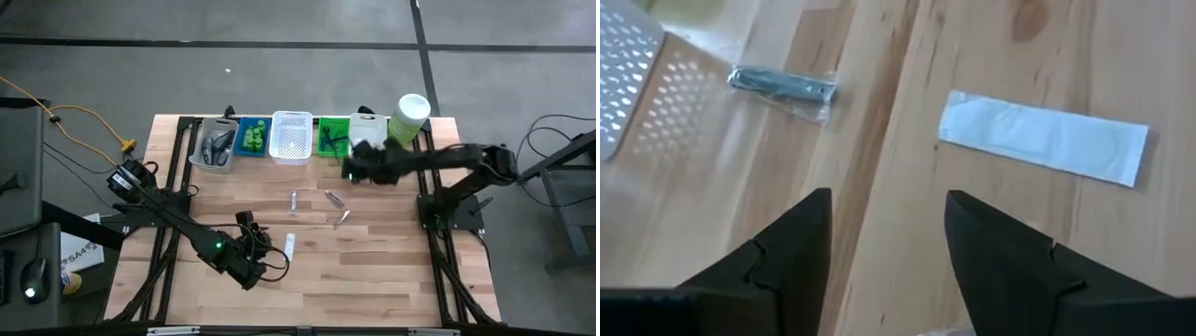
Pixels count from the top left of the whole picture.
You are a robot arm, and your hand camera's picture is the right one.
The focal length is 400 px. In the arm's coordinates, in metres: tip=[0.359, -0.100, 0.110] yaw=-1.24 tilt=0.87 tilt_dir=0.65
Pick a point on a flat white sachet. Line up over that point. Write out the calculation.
Flat white sachet: pixel (1041, 140)
Going straight down, the gripper lands at: (944, 269)
Error right in the image ≈ 0.054 m
Error up in the image ≈ 0.055 m
Image right, in the arm's axes = (cos(yaw), sin(yaw)) = (cos(-1.24), sin(-1.24)) = (0.325, -0.946)
Image up, in the arm's axes = (-sin(yaw), cos(yaw)) = (0.946, 0.325)
Move = error right * image right + error up * image up = 0.054 * (0.325, -0.946) + 0.055 * (0.946, 0.325) = (0.070, -0.033) m
Target = tip + move = (0.359, -0.100) + (0.070, -0.033) = (0.429, -0.133) m
Length of the move = sqrt(0.070^2 + (-0.033)^2) = 0.077 m
Lined up already (within 0.02 m)? 0.077 >= 0.02, so no
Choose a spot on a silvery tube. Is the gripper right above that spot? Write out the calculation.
Silvery tube: pixel (780, 85)
Going straight down, the gripper lands at: (944, 269)
Error right in the image ≈ -0.091 m
Error up in the image ≈ 0.118 m
Image right, in the arm's axes = (cos(yaw), sin(yaw)) = (cos(-1.24), sin(-1.24)) = (0.325, -0.946)
Image up, in the arm's axes = (-sin(yaw), cos(yaw)) = (0.946, 0.325)
Move = error right * image right + error up * image up = -0.091 * (0.325, -0.946) + 0.118 * (0.946, 0.325) = (0.082, 0.124) m
Target = tip + move = (0.359, -0.100) + (0.082, 0.124) = (0.441, 0.024) m
Length of the move = sqrt(0.082^2 + 0.124^2) = 0.149 m
Lined up (within 0.02 m)? 0.149 >= 0.02, so no
